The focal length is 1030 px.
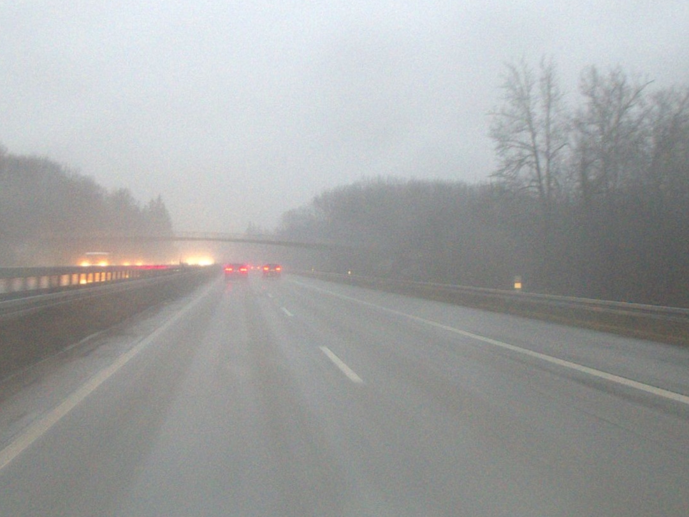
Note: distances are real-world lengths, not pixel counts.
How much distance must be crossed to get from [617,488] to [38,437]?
4792 millimetres

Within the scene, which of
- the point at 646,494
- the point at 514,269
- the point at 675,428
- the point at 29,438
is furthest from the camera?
the point at 514,269

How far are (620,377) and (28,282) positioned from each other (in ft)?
36.0

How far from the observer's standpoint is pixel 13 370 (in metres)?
12.5

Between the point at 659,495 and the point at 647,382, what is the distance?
24.6 feet

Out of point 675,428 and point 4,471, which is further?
point 675,428

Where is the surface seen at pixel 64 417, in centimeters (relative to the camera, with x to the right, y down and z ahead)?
(-281, 152, 1016)

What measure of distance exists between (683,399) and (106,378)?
24.3 ft

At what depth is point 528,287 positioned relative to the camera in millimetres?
37545

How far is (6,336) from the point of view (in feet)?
42.9

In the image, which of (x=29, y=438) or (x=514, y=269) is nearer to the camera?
(x=29, y=438)

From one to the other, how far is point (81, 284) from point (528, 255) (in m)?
17.5

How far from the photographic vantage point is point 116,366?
14921 mm

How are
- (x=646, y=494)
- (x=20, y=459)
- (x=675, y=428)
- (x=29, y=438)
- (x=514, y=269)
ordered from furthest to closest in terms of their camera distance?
1. (x=514, y=269)
2. (x=675, y=428)
3. (x=29, y=438)
4. (x=20, y=459)
5. (x=646, y=494)

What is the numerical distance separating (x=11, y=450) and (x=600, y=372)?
9.99 m

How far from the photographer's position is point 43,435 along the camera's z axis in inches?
348

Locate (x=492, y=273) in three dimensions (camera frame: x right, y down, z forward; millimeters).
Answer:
(5306, 498, 37570)

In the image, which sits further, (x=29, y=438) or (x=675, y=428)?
(x=675, y=428)

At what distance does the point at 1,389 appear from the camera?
11577 mm

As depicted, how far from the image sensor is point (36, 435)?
8.89 meters

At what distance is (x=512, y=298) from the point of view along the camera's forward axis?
37.4m

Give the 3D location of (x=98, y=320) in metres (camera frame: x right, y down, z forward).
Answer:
(-5.17, 1.25, 21.32)

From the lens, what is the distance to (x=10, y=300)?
18.1 metres
